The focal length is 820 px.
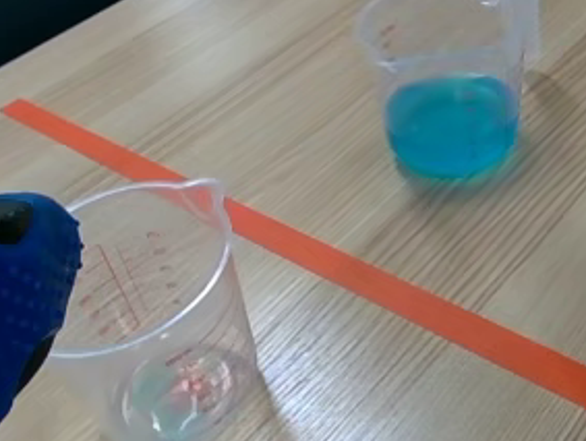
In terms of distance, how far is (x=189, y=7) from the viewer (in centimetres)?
70.5

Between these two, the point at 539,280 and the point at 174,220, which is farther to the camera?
the point at 539,280

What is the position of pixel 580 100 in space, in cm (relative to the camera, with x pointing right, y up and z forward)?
(17.7, 7.4, 48.8)

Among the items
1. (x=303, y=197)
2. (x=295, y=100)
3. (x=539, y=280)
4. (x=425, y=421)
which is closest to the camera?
(x=425, y=421)

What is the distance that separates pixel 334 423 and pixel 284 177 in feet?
0.59

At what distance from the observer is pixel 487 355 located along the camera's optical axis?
0.36 meters

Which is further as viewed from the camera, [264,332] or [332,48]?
[332,48]

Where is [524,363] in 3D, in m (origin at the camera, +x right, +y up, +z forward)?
(0.101, -0.062, 0.351)

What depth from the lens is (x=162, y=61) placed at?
63.4cm

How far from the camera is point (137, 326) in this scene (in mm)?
387

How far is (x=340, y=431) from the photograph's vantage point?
0.34m

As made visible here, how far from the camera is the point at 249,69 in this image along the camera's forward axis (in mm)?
599

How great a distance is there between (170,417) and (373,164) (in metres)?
0.21

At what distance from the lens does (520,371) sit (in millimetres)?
347

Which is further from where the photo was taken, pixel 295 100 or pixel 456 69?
pixel 295 100

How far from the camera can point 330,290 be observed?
0.41m

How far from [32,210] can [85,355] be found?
194 mm

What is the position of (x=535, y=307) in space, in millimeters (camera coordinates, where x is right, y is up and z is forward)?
(112, -40, 373)

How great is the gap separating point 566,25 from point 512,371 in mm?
307

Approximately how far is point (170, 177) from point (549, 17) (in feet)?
0.96

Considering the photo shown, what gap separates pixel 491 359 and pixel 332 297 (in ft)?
0.28

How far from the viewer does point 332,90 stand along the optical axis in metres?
0.55

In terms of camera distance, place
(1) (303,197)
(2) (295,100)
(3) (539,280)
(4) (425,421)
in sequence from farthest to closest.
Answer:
(2) (295,100)
(1) (303,197)
(3) (539,280)
(4) (425,421)
